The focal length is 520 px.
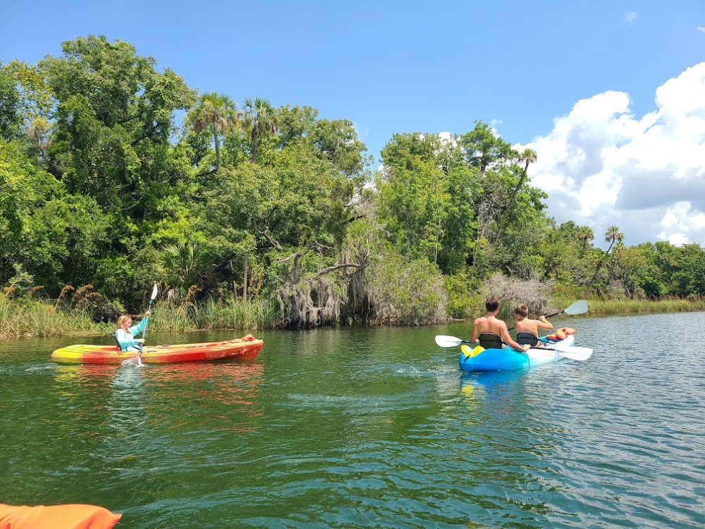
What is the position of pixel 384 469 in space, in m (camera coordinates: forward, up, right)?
(5.80, -2.29, 0.36)

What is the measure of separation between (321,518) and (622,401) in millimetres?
6355

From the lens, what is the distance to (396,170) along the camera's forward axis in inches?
1565

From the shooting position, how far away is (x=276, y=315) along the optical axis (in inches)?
973

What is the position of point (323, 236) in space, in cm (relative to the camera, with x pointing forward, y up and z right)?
(2680, 144, -151)

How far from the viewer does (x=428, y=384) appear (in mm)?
10531

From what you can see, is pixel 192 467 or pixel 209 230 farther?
pixel 209 230

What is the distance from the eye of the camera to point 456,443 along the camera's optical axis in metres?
6.66

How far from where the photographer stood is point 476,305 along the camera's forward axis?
32594mm

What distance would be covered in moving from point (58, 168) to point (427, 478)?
29273 millimetres

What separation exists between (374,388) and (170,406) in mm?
3777

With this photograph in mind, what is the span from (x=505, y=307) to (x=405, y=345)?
17974mm

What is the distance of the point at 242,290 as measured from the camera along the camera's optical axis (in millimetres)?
27125

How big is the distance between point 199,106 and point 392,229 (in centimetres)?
1462

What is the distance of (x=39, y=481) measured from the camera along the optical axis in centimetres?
554

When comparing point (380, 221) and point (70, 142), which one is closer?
point (70, 142)

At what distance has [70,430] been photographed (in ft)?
24.6

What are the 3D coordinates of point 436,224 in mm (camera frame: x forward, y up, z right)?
(36594, 2810, 5943)

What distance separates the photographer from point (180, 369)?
12.8m

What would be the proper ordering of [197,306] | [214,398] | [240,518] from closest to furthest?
[240,518] → [214,398] → [197,306]

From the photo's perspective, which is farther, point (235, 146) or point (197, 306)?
point (235, 146)

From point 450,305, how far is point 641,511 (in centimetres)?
2707

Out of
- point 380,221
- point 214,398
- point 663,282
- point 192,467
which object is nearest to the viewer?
point 192,467
